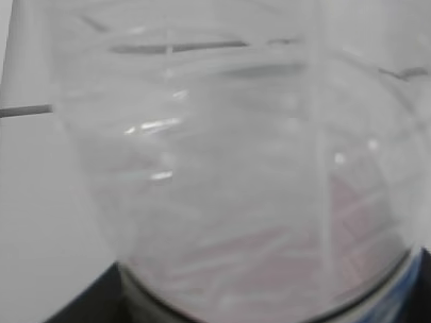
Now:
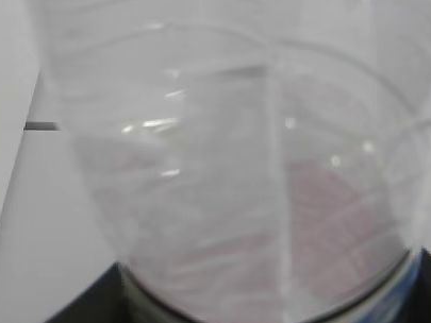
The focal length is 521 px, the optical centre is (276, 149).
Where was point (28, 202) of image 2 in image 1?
[10, 190]
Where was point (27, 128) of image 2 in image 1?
[0, 115]
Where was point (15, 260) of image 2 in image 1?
[4, 250]
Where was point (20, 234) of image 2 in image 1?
[6, 223]
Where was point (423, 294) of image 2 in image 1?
on the gripper
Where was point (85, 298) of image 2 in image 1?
on the gripper
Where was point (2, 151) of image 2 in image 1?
out of view
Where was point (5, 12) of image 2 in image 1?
out of view
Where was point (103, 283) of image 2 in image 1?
on the gripper
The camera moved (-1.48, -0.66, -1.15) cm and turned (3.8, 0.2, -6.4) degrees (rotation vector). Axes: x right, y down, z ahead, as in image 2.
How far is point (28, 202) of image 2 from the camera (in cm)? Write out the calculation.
In image 1: (10, 190)
Lens distortion: small
Corrected for the turn = (10, 190) rotated by (-3.8, -0.2, 6.4) degrees = (1, 195)
Disparity in x = 1 − 28 = -27 px
Pixels from centre = 1 − 276 = -275 px
Depth = (focal length × move right − pixels from centre × move ahead) ÷ disparity = (521 × (-1.48) − (-275) × (-1.15)) ÷ (-27) = (-771.08 − 316.25) ÷ (-27) = -1087.33 ÷ (-27) = 40.3 cm
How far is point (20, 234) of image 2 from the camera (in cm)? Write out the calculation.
In image 1: (6, 223)
Lens distortion: small
Corrected for the turn = (6, 223) rotated by (-3.8, -0.2, 6.4) degrees = (-8, 228)
Disparity in x = -8 − 20 = -28 px
Pixels from centre = -8 − 276 = -284 px
Depth = (focal length × move right − pixels from centre × move ahead) ÷ disparity = (521 × (-1.48) − (-284) × (-1.15)) ÷ (-28) = (-771.08 − 326.6) ÷ (-28) = -1097.68 ÷ (-28) = 39.2 cm
